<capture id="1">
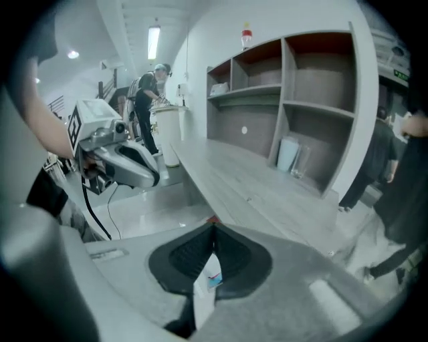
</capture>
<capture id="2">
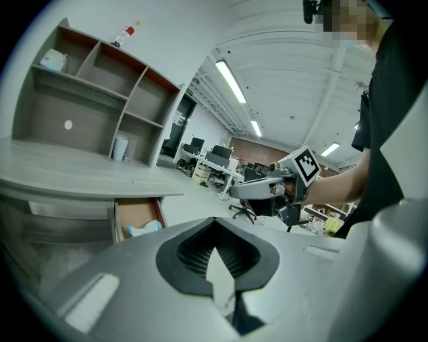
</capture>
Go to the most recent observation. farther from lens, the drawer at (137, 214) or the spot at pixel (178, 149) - The spot at pixel (178, 149).
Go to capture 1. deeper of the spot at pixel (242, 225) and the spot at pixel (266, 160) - The spot at pixel (266, 160).
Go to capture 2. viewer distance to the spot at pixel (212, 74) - 201.4 cm.
